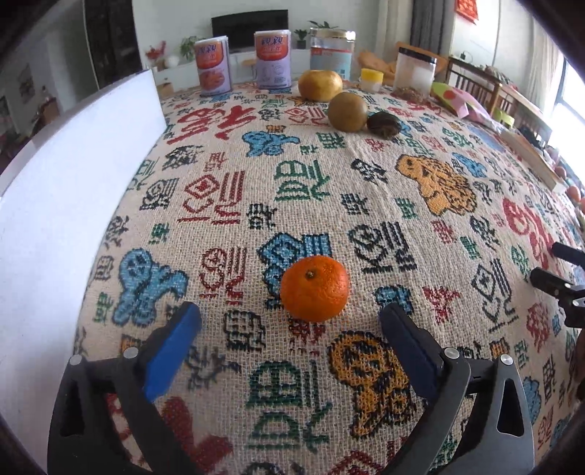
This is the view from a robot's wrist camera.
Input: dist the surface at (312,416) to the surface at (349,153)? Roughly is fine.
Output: about 0.21 m
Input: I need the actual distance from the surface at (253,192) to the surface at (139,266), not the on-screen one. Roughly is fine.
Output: about 0.10 m
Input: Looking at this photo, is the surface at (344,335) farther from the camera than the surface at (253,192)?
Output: no
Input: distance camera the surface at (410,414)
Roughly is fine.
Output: about 0.08 m
